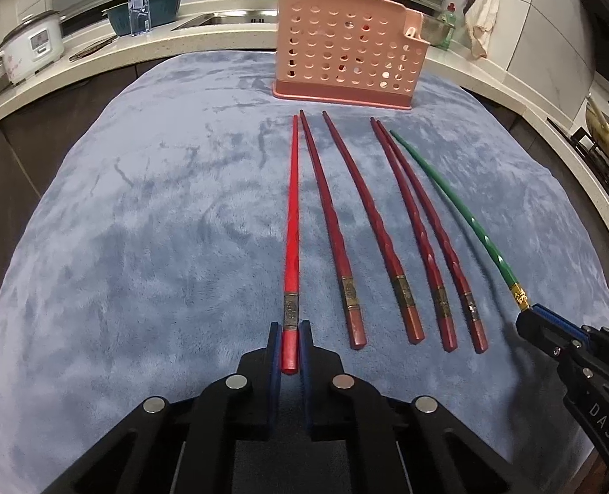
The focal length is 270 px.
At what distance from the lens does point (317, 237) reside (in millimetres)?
166

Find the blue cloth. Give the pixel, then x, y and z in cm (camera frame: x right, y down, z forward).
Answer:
[136,260], at (-10.0, 0.7, 13.9)

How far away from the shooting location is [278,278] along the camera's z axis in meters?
0.147

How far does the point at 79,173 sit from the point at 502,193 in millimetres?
434

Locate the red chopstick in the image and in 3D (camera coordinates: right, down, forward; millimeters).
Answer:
(292, 238), at (-7, -5, 162)

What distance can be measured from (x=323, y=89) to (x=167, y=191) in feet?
0.718

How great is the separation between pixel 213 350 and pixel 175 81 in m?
0.395

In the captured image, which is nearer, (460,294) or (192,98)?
(460,294)

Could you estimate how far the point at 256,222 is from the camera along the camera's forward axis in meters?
0.167

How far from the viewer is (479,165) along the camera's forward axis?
9.84 inches

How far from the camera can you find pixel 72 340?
101 millimetres

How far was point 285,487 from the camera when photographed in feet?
0.271

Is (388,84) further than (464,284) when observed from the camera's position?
Yes

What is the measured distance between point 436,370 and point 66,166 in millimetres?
374

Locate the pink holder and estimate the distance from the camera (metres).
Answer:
(346, 59), 0.250 metres

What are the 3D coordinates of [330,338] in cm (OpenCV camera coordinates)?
(1.3, 4.6, 13.0)

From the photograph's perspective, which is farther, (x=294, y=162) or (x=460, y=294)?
(x=294, y=162)

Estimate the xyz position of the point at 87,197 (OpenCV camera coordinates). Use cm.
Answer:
(-17.5, -4.3, 16.5)

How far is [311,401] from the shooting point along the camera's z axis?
71mm

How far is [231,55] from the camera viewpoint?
1.296ft
